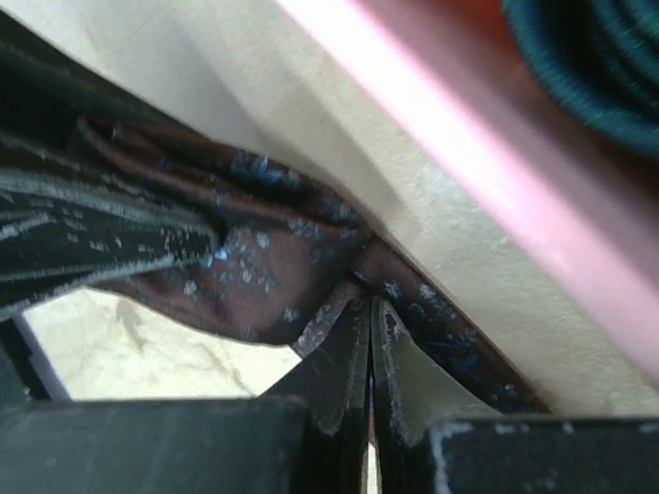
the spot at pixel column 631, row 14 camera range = 4.9 cm.
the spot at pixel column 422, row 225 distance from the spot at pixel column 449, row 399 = 6.9 cm.
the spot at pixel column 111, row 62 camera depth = 20.7 cm.
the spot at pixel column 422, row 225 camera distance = 14.3 cm.
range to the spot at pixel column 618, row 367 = 11.9 cm.
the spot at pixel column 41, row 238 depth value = 11.8 cm.
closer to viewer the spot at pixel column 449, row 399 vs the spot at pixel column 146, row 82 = The spot at pixel column 449, row 399.
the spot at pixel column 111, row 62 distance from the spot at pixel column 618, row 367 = 19.8 cm.
